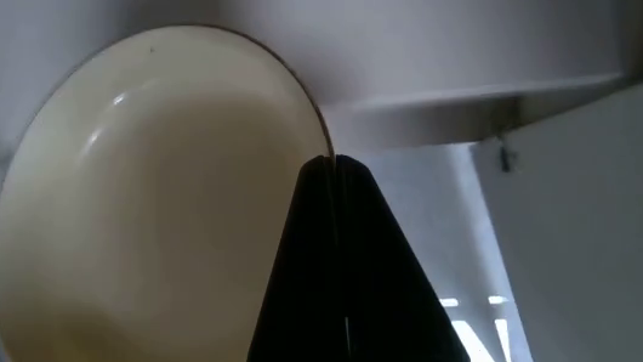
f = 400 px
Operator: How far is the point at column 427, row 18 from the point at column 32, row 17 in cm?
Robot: Roughly 24.2 cm
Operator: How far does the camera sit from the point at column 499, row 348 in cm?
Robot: Roughly 62.8 cm
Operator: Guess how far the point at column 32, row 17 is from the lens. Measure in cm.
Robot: Roughly 23.9 cm
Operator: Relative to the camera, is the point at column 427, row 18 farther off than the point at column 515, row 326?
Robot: Nope
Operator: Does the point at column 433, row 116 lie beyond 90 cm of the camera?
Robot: Nope
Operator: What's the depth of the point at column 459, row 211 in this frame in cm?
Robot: Roughly 64.4 cm
